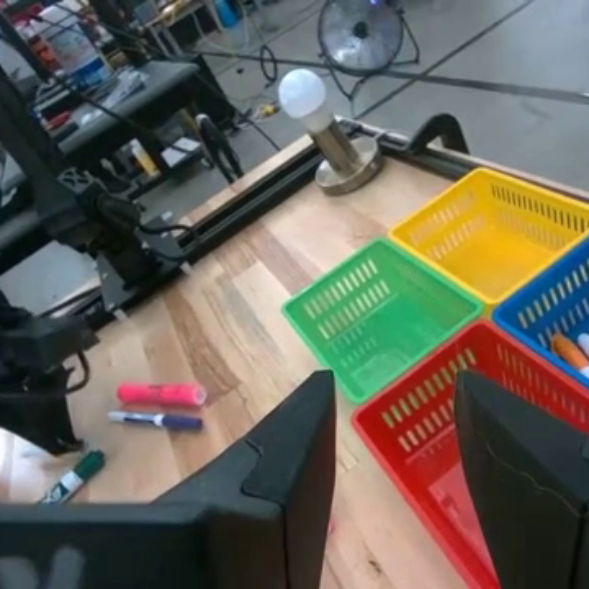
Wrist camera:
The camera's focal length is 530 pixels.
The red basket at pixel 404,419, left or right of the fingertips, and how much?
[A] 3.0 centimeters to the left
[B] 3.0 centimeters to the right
[B] 3.0 centimeters to the right

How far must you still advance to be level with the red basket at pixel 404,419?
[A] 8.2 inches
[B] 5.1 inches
[A] 8.2 inches

